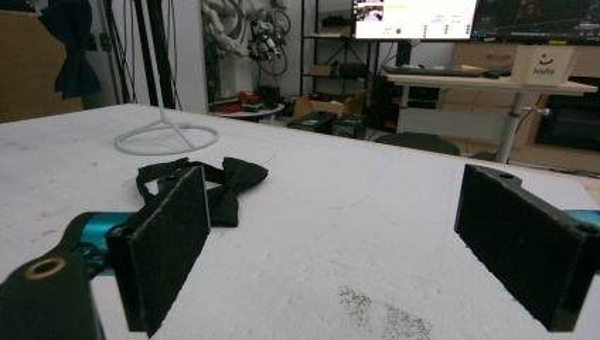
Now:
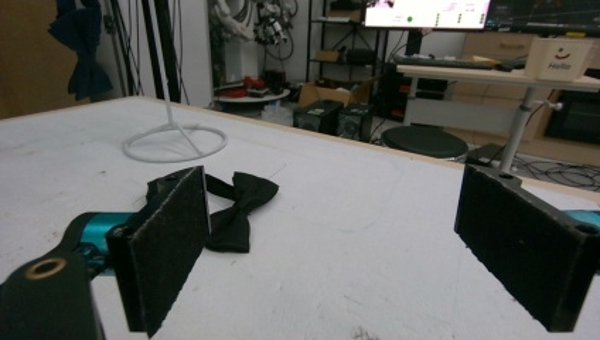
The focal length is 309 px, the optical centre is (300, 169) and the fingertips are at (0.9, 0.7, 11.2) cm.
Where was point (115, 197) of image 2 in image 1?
[106, 184]
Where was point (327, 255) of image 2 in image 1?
[315, 228]
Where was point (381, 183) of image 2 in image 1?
[369, 168]
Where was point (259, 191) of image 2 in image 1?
[249, 174]
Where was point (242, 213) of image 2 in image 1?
[231, 191]
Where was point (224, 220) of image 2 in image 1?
[213, 197]
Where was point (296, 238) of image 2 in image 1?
[284, 214]
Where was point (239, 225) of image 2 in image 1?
[229, 202]
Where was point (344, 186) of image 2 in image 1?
[333, 171]
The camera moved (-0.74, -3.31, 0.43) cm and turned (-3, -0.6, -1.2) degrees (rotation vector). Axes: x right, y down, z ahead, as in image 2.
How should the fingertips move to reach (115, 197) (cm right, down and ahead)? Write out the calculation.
In image 1: (106, 184)
Lens distortion: small
Corrected for the turn = (106, 184) rotated by (3, 0.6, 1.2) degrees = (111, 164)
Disparity in y = 164 − 197 = -33 px
Pixels from centre = 164 − 169 = -5 px
Depth = (focal length × move down − pixels from centre × move ahead) ÷ disparity = (309 × (-3.31) − (-5) × 0.43) ÷ (-33) = (-1022.79 − (-2.15)) ÷ (-33) = -1020.64 ÷ (-33) = 30.9 cm
Right of the camera ≈ -18.7 cm
Down from the camera ≈ 2.9 cm
Offset = (right, down, depth) − fingertips = (-18.7, 2.9, 30.9) − (0.9, 0.7, 11.2) = (-19.6, 2.2, 19.7) cm
Between the fingers? no
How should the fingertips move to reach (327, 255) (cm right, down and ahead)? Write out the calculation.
In image 1: (315, 228)
Lens distortion: small
Corrected for the turn = (315, 228) rotated by (3, 0.6, 1.2) degrees = (317, 212)
Disparity in y = 212 − 255 = -43 px
Pixels from centre = 212 − 169 = 43 px
Depth = (focal length × move down − pixels from centre × move ahead) ÷ disparity = (309 × (-3.31) − 43 × 0.43) ÷ (-43) = (-1022.79 − 18.49) ÷ (-43) = -1041.28 ÷ (-43) = 24.2 cm
Right of the camera = (x − centre x) × depth ÷ focal length = (327 − 300) × 24.2 ÷ 309 = 2.1 cm
Down from the camera = (y − centre y) × depth ÷ focal length = (255 − 169) × 24.2 ÷ 309 = 6.7 cm
Offset = (right, down, depth) − fingertips = (2.1, 6.7, 24.2) − (0.9, 0.7, 11.2) = (1.2, 6.0, 13.0) cm
Between the fingers? no
